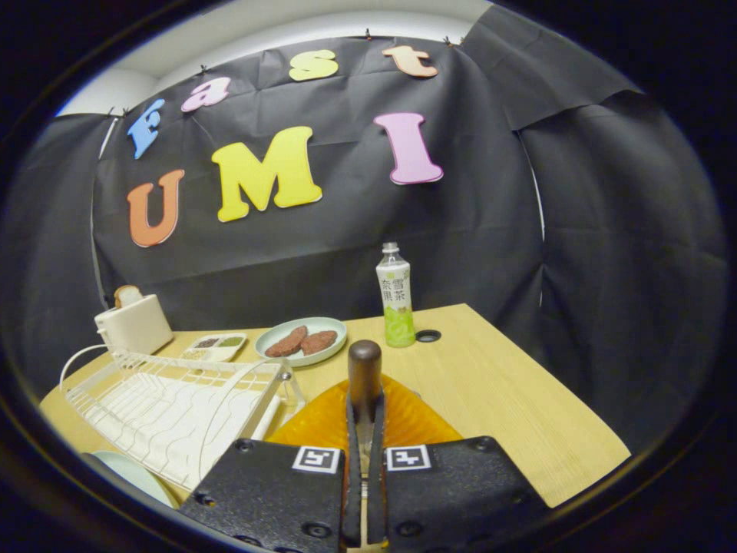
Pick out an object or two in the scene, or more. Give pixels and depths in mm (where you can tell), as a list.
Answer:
- pale plate [128, 472]
- cream toaster [133, 324]
- spoon [365, 368]: 98 mm
- drink bottle [395, 305]: 427 mm
- pale wooden table [481, 384]: 270 mm
- small divided tray [216, 346]: 508 mm

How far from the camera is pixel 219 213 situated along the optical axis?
67.2 cm

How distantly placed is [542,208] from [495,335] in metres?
0.612

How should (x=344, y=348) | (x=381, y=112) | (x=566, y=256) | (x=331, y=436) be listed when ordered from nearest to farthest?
(x=331, y=436)
(x=344, y=348)
(x=566, y=256)
(x=381, y=112)

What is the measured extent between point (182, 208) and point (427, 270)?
0.868 meters

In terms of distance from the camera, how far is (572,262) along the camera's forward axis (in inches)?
22.53

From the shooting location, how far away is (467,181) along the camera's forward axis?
707mm

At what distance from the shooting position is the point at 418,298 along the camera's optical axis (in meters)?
0.757

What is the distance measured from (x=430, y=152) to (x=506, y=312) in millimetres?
671

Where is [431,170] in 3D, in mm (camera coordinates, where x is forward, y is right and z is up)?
(692, 196, 383)

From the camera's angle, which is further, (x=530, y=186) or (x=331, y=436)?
(x=530, y=186)

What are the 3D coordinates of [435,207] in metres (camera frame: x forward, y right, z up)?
(0.716, 0.206, 0.243)

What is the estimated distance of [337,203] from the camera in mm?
699

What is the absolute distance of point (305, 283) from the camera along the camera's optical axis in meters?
0.723

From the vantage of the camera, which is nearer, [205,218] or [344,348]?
[344,348]

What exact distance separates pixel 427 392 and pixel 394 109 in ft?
3.001

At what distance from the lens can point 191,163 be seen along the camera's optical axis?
0.615m

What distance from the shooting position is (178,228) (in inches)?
25.74
